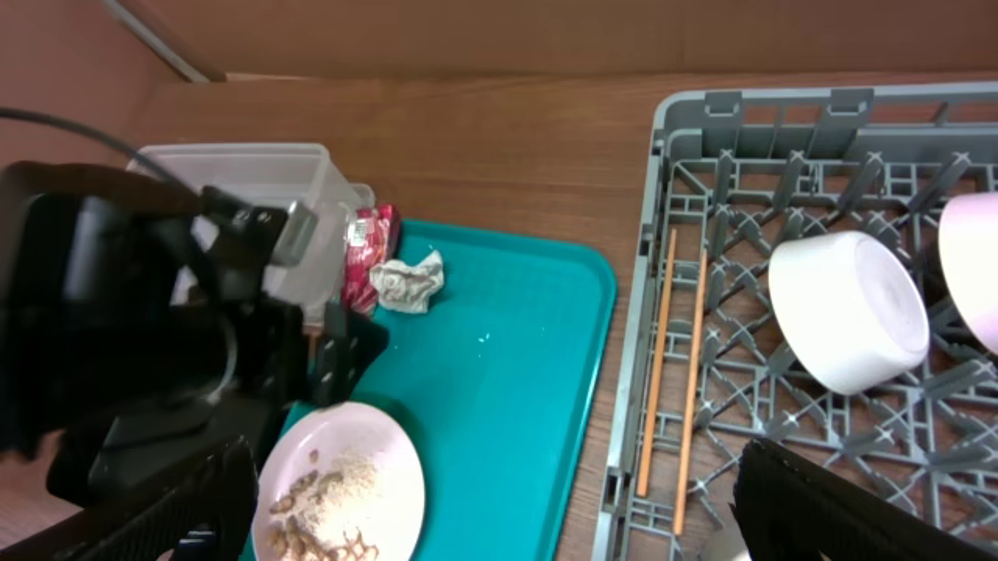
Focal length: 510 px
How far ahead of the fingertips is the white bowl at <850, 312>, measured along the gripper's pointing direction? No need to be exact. It's 215 millimetres.
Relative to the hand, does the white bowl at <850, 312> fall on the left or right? Pretty sure it's right.
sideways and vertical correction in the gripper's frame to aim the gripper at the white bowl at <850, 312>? Go 229 millimetres right and 83 millimetres down.
